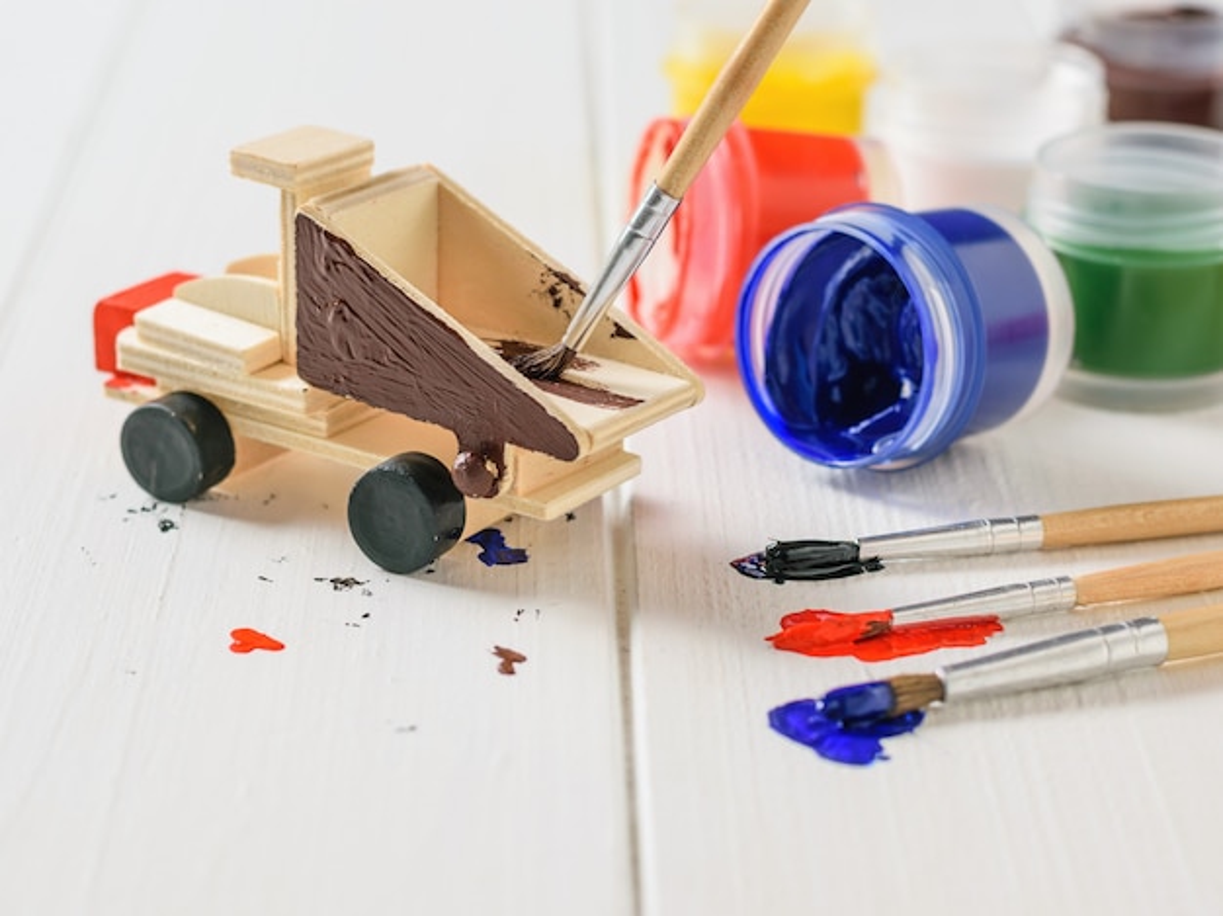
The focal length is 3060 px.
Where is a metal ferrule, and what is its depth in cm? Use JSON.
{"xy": [1059, 661], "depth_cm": 37.1}
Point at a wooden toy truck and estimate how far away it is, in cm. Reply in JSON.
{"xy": [381, 356], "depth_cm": 39.2}
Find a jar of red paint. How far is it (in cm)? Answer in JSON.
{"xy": [737, 221], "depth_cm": 46.5}
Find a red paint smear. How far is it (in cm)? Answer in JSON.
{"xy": [878, 635], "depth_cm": 38.4}
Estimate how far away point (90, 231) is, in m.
0.507
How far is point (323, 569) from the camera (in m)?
0.398
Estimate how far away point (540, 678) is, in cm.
37.6
